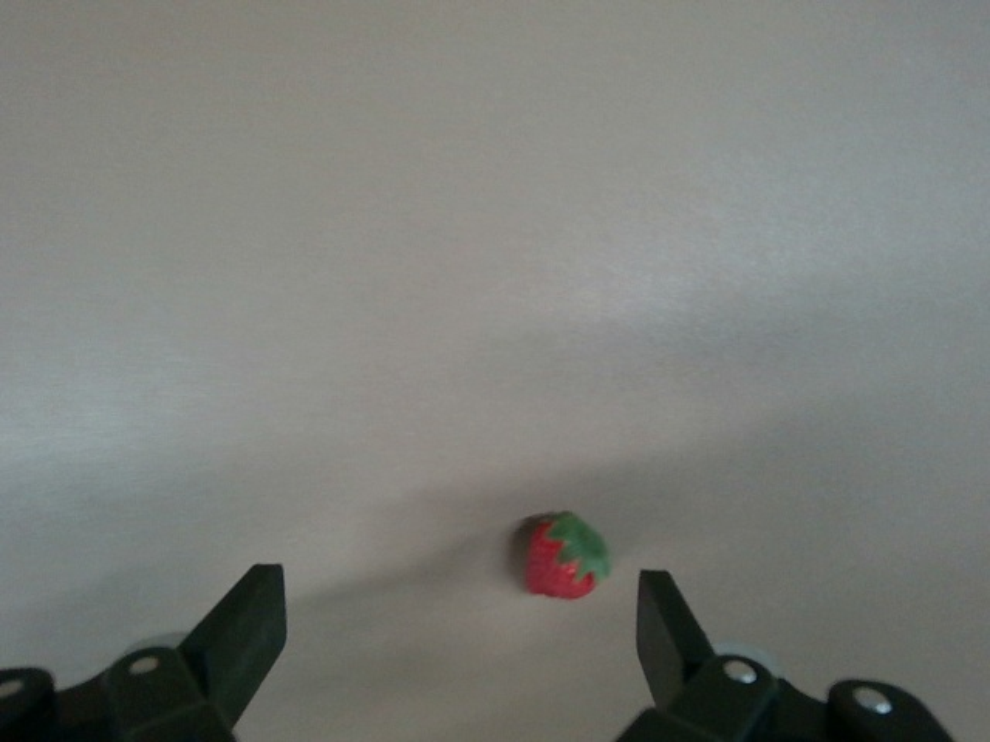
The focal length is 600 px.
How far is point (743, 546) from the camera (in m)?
0.258
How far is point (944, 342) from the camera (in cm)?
27.2
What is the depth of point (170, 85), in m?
0.228
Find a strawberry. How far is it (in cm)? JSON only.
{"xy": [563, 557], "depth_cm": 21.8}
